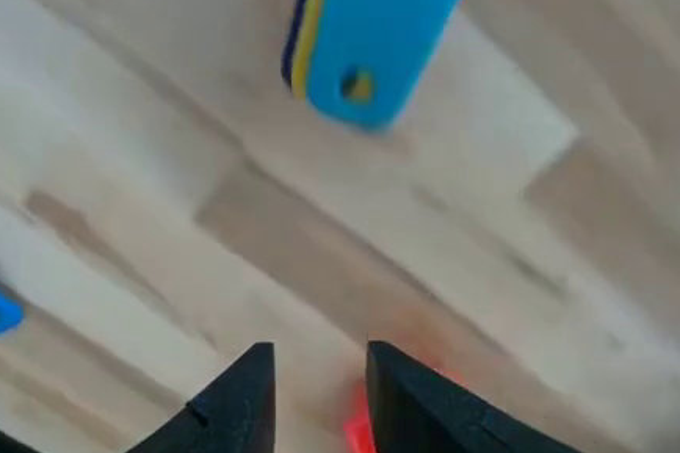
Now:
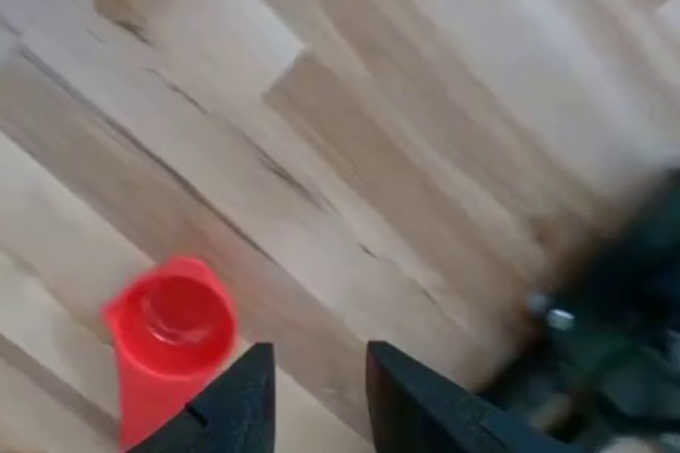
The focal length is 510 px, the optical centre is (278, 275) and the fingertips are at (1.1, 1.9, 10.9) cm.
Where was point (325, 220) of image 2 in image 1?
[571, 312]
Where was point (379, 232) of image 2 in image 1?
[634, 322]
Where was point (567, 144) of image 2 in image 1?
out of view
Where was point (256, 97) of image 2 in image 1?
[515, 194]
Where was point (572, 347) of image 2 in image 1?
out of view
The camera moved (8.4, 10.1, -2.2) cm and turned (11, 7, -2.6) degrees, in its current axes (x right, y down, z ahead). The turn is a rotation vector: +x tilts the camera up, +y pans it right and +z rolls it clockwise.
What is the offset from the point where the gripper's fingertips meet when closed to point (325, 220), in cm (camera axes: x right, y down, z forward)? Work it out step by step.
Match in image 1: (571, 312)
Lens distortion: small
Corrected for the turn = (571, 312) rotated by (-11, -7, 2.6) degrees = (497, 420)
Disparity in y = 420 - 220 = 200 px
Pixels from centre = 420 - 275 = 145 px
Depth = (focal length · move down - pixels from centre · move ahead) / disparity = (510 · 10.1 - 145 · (-2.2)) / 200 = (5151 - (-319)) / 200 = 5470 / 200 = 27.4 cm
Right of the camera = (x - centre x) · depth / focal length = (325 - 278) · 27.4 / 510 = 2.5 cm
Down from the camera = (y - centre y) · depth / focal length = (220 - 275) · 27.4 / 510 = -3.0 cm
From the fingertips = (right, down, depth) - fingertips = (2.5, -3.0, 27.4) - (1.1, 1.9, 10.9) = (1.4, -4.9, 16.5) cm
Would the fingertips close on that exact spot? no
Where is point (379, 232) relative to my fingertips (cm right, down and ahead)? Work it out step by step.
Match in image 1: (634, 322)
Lens distortion: small
Corrected for the turn = (634, 322) rotated by (-11, -7, 2.6) degrees = (555, 431)
Disparity in y = 431 - 232 = 199 px
Pixels from centre = 431 - 275 = 156 px
Depth = (focal length · move down - pixels from centre · move ahead) / disparity = (510 · 10.1 - 156 · (-2.2)) / 199 = (5151 - (-343.2)) / 199 = 5494.2 / 199 = 27.6 cm
Right of the camera = (x - centre x) · depth / focal length = (379 - 278) · 27.6 / 510 = 5.5 cm
Down from the camera = (y - centre y) · depth / focal length = (232 - 275) · 27.6 / 510 = -2.3 cm
From the fingertips = (right, down, depth) - fingertips = (5.5, -2.3, 27.6) - (1.1, 1.9, 10.9) = (4.4, -4.2, 16.7) cm
Would the fingertips close on that exact spot? no
